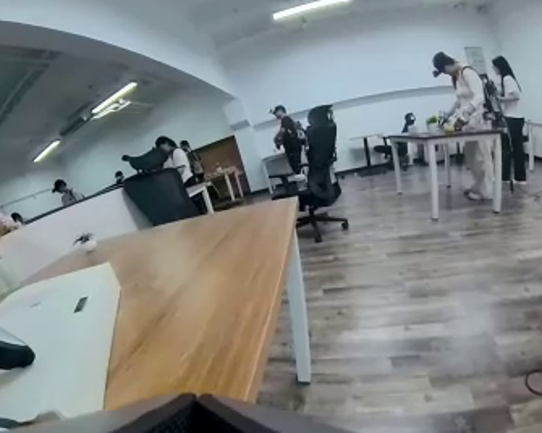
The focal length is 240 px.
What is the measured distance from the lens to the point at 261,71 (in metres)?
4.639

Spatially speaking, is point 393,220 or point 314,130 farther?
point 393,220

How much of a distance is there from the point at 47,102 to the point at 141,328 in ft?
18.076

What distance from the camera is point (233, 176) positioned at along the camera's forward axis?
17.136ft

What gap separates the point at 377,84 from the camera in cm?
453.2

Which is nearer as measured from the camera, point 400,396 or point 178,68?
point 400,396

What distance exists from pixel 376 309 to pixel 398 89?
4708mm

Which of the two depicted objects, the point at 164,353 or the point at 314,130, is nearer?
the point at 164,353

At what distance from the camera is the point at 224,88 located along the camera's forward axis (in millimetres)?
4160

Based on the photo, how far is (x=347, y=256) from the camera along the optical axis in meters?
1.917

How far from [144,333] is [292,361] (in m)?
0.971

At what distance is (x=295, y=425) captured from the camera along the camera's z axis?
66mm

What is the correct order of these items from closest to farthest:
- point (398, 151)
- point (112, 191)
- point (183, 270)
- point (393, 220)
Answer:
point (183, 270), point (112, 191), point (393, 220), point (398, 151)

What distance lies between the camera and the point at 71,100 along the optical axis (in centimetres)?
380.8

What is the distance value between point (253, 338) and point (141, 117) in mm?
5966

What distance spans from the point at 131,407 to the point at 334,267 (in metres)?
1.822

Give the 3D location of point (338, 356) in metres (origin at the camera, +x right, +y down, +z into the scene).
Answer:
(0.334, 0.602, 0.999)

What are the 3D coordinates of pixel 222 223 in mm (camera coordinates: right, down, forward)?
(-125, 17, 636)

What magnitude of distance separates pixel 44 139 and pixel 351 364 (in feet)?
22.912

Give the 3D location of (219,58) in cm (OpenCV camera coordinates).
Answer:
(-81.6, -303.6, 440.2)

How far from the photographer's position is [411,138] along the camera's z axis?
7.798ft

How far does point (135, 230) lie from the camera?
1329 millimetres

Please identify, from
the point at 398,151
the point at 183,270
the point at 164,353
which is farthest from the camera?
the point at 398,151
